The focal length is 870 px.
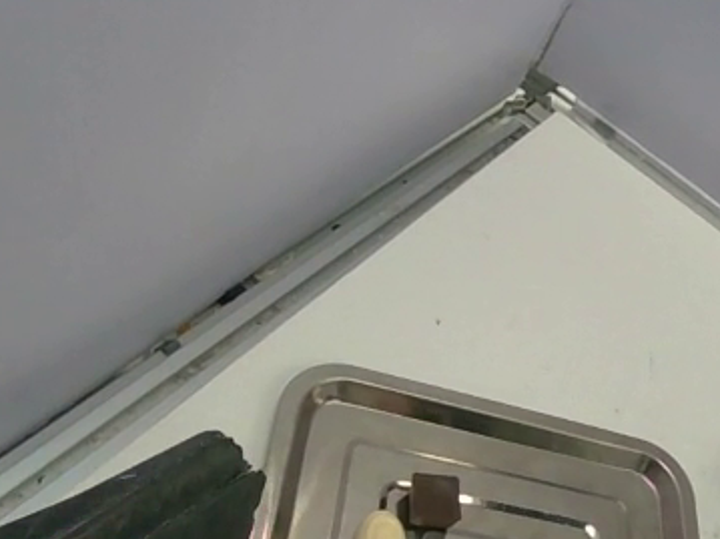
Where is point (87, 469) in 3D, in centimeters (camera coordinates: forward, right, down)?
(45.7, -13.4, 10.1)

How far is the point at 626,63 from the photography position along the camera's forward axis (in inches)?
29.63

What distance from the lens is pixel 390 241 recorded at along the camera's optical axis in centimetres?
60.5

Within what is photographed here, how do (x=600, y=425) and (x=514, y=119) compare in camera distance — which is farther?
(x=514, y=119)

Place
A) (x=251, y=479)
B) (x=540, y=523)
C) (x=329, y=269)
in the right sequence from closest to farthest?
(x=251, y=479) → (x=540, y=523) → (x=329, y=269)

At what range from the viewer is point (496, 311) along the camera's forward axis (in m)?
0.59

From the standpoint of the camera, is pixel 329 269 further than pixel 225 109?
Yes

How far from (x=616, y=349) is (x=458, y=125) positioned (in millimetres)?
254

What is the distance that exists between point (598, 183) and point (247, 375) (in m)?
0.36

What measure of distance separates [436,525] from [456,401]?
0.08 metres

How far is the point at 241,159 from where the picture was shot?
19.13 inches

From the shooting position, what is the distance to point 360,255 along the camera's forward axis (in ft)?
1.96

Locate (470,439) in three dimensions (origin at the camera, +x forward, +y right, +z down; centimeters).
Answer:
(50.9, 6.6, 10.1)

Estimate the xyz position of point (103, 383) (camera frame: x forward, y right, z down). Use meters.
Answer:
(0.527, -0.144, 0.067)

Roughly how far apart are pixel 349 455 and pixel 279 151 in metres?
0.18

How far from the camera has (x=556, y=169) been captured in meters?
0.71

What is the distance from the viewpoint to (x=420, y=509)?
45.4cm

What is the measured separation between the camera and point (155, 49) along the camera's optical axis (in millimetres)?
372

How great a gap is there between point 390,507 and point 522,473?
0.287 feet

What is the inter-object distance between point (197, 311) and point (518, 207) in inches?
9.91

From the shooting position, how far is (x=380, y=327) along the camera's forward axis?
55.3 cm

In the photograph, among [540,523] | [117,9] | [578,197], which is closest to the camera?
[117,9]

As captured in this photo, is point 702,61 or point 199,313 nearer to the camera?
point 199,313
